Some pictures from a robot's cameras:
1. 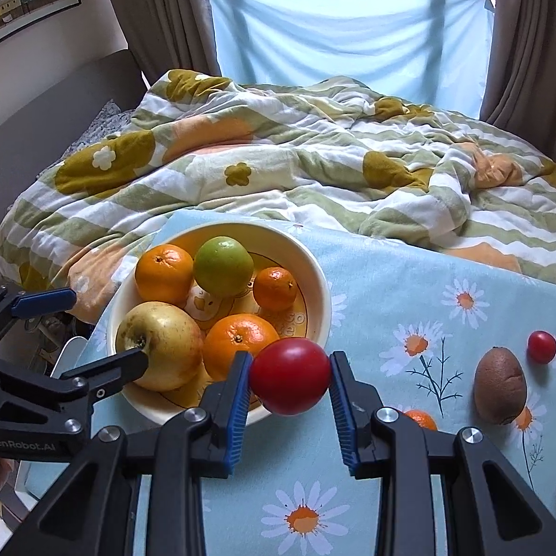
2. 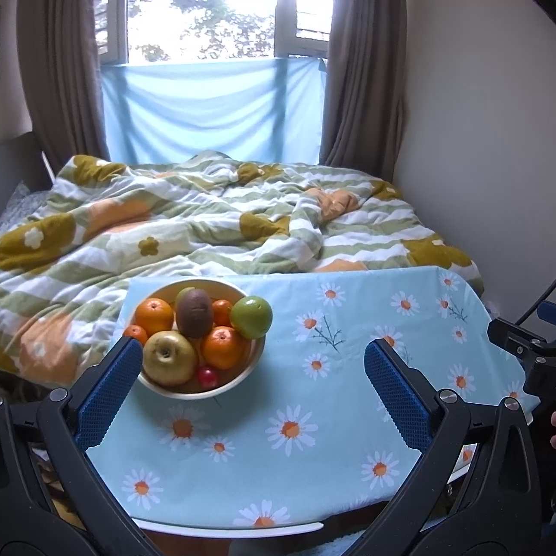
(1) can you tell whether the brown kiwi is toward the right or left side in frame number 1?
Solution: right
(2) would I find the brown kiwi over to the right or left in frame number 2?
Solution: left
